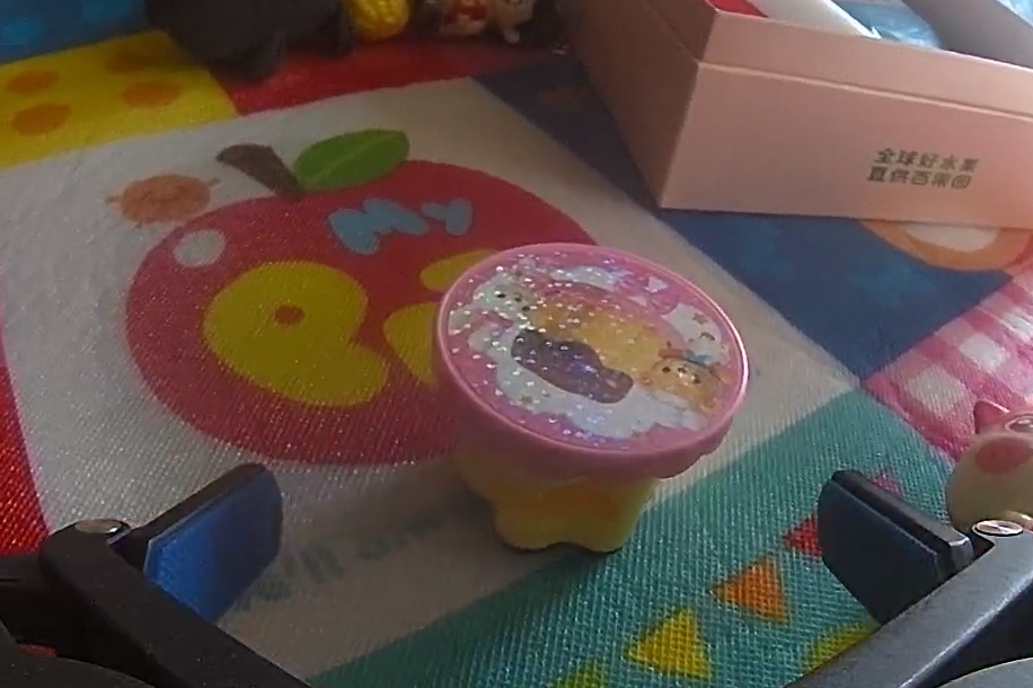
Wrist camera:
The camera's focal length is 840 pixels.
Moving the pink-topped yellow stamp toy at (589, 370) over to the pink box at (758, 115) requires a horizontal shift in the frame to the right.
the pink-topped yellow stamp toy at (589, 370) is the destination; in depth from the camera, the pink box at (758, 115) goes closer
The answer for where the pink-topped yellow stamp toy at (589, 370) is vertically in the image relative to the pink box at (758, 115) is down.
